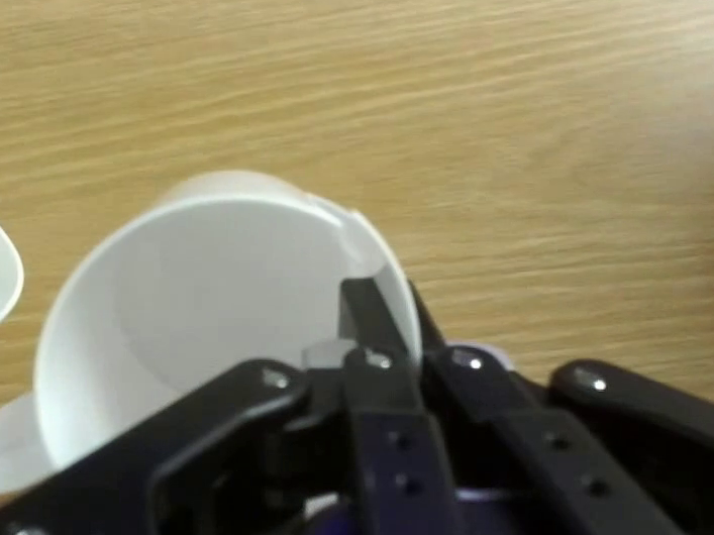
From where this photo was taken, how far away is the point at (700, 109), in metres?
0.305 m.
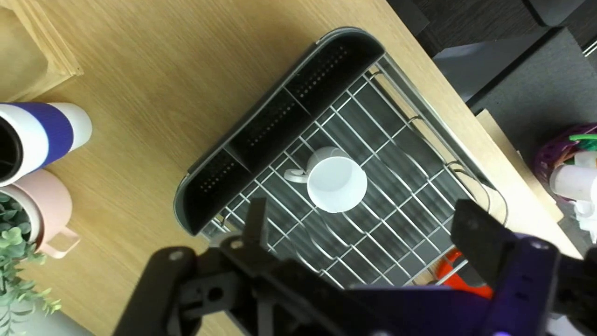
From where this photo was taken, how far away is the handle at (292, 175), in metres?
0.432 m.
